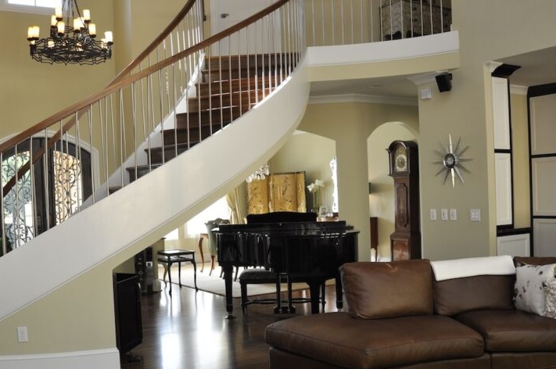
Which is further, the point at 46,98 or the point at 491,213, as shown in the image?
the point at 46,98

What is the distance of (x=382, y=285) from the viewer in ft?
14.7

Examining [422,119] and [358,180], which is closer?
[422,119]

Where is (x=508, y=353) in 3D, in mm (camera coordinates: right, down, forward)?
(1500, 1102, 4140)

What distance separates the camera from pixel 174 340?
6.04m

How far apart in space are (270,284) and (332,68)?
3.64 m

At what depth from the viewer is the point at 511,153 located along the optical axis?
270 inches

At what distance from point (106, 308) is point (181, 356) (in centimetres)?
83

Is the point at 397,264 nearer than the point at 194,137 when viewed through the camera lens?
Yes

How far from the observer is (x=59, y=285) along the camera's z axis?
4.95m

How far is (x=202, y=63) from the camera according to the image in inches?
300

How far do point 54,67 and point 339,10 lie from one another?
12.9ft

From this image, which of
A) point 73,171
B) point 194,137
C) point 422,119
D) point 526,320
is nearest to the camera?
point 526,320

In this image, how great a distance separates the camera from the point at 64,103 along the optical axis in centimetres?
847

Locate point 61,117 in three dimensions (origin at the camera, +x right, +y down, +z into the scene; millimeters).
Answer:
(-1633, -502, 4821)

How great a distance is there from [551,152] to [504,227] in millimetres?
1310

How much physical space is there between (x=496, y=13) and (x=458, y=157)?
1.48m

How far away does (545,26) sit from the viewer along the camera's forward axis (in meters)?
5.92

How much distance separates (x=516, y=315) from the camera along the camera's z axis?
4403 mm

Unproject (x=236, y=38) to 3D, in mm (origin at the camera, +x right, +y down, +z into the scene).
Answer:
(-563, -1968, 8754)

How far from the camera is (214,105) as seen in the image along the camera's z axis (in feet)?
22.3

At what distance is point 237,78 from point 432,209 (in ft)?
8.64

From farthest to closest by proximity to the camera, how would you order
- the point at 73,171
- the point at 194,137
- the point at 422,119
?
1. the point at 73,171
2. the point at 422,119
3. the point at 194,137
